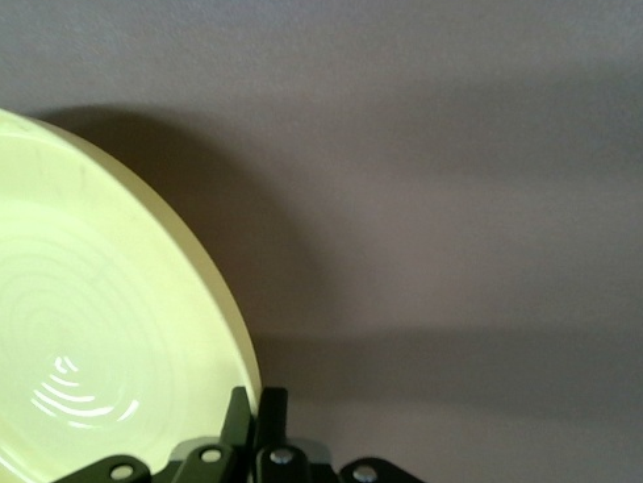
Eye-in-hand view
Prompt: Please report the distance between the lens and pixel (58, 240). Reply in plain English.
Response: About 16.8 cm from the camera.

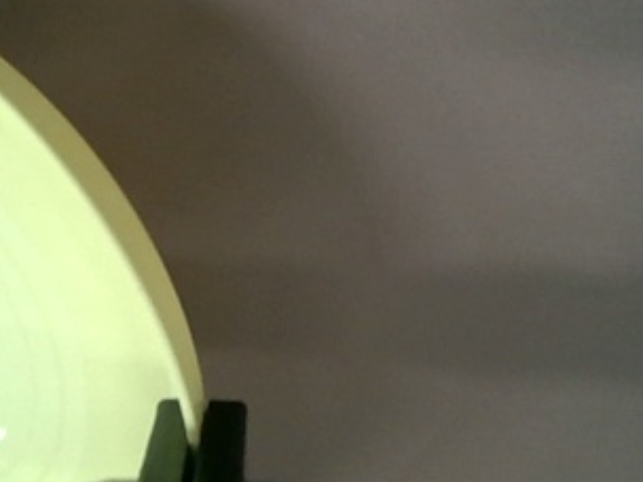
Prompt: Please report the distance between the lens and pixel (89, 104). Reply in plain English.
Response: About 21.7 cm from the camera.

